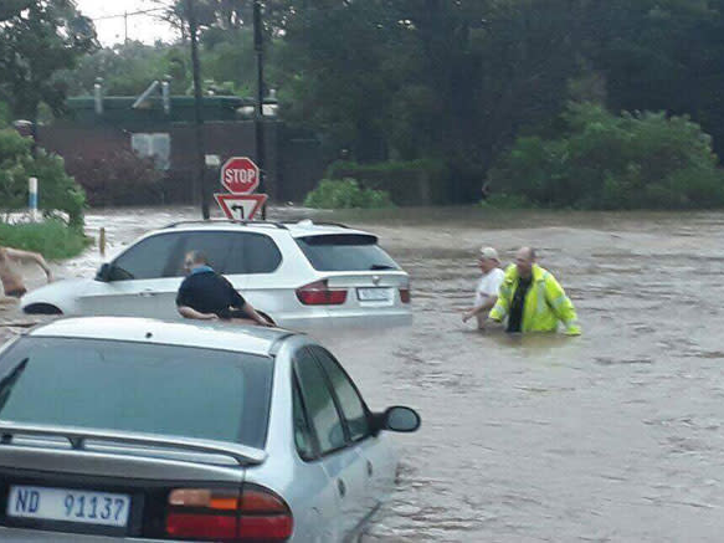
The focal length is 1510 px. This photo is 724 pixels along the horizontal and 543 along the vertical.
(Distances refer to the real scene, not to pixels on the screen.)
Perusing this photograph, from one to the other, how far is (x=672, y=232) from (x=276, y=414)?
35121mm

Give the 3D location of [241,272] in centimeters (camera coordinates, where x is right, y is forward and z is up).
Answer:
(-120, 1502, -1)

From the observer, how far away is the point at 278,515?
5.16 meters

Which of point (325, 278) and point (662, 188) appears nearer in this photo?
point (325, 278)

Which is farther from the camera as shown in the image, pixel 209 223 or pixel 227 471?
pixel 209 223

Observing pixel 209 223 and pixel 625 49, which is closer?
pixel 209 223

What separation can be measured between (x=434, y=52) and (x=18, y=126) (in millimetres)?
16207

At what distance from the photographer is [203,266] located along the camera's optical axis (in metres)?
12.8

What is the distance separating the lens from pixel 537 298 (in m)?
17.3

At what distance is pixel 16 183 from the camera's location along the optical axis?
3196cm

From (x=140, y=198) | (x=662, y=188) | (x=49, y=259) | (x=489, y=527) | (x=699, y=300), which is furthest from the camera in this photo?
(x=140, y=198)

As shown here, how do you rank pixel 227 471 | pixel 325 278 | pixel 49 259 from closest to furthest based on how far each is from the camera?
pixel 227 471
pixel 325 278
pixel 49 259

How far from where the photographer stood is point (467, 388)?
48.6 ft

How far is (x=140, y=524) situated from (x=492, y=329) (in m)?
13.2

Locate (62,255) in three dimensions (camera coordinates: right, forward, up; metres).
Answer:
(-5.95, 29.98, 0.32)

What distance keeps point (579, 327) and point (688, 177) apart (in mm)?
35040

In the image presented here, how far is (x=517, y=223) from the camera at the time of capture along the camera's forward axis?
4623 cm

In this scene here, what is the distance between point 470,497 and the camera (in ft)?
33.3

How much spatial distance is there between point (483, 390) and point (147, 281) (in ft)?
11.5

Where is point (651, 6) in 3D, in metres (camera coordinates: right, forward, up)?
(11.20, 58.67, 10.24)

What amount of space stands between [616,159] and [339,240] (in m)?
40.4

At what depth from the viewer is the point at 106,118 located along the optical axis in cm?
6828

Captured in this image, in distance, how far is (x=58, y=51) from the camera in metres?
37.5
